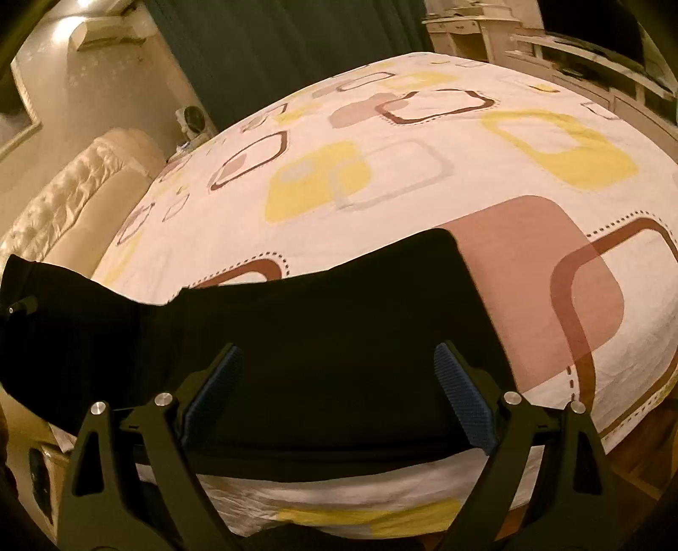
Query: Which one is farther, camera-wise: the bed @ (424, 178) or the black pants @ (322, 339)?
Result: bed
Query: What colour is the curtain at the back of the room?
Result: Dark grey-green
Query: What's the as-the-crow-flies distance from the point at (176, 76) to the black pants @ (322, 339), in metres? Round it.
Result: 3.51
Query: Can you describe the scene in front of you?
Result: I'm looking across a bed in a bedroom, with a dark piece of fabric laid out on it just beyond my gripper. A padded headboard is on the left, with an air conditioner high on the wall behind it. A curtain hangs at the back, and a screen stands on furniture at the upper right.
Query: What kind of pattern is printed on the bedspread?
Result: It is printed with rounded rectangles, some filled in and others drawn as outlines.
